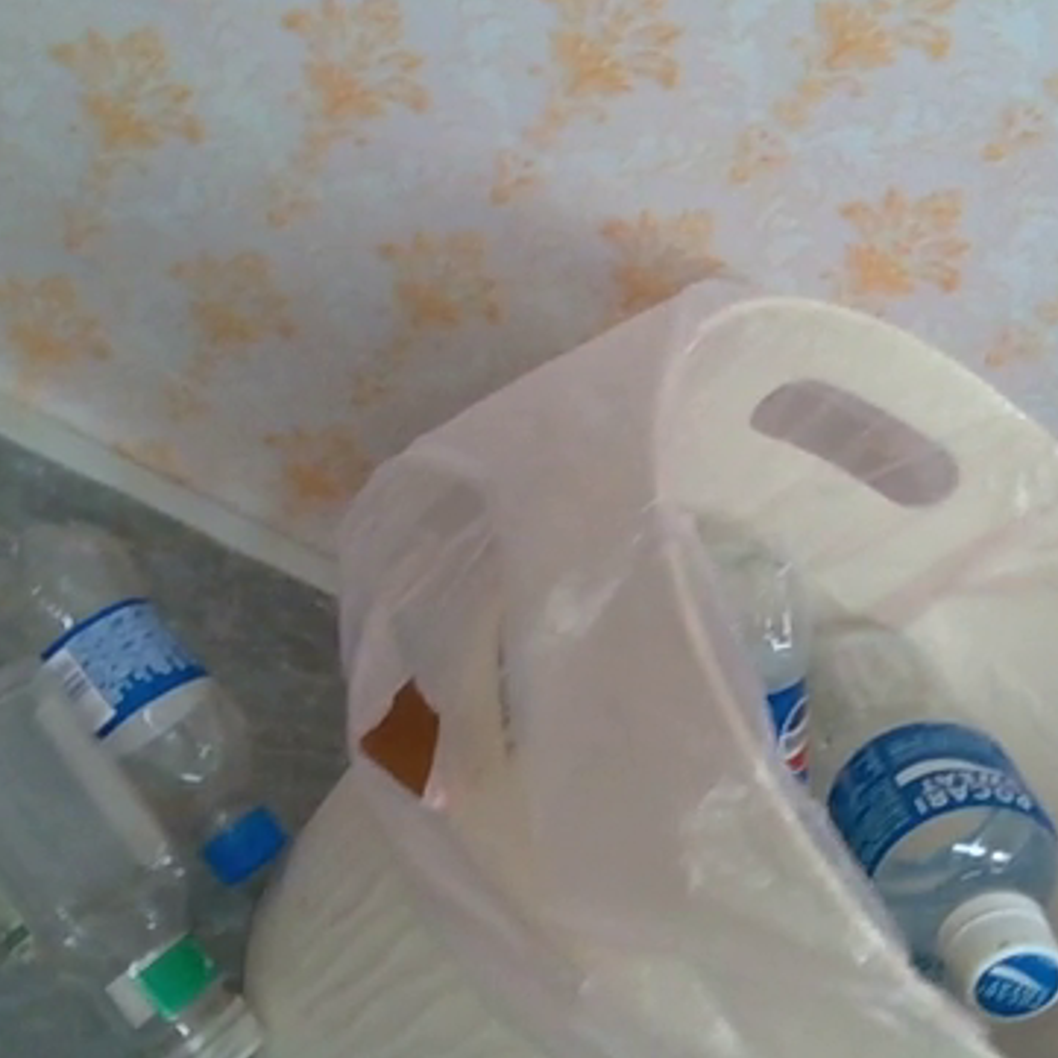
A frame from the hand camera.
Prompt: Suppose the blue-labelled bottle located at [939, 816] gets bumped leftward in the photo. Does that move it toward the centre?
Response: yes

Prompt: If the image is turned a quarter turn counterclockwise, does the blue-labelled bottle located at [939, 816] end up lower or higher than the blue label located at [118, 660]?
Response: higher

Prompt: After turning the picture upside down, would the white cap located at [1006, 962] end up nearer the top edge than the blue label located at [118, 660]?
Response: yes

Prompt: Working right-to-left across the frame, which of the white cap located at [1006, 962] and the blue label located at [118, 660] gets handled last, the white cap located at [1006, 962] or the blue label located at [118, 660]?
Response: the blue label

